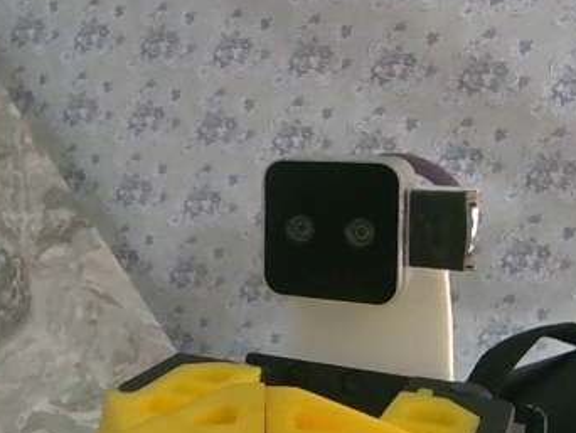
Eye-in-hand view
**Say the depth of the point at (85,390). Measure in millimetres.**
585

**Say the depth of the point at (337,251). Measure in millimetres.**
166

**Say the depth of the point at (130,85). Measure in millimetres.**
722

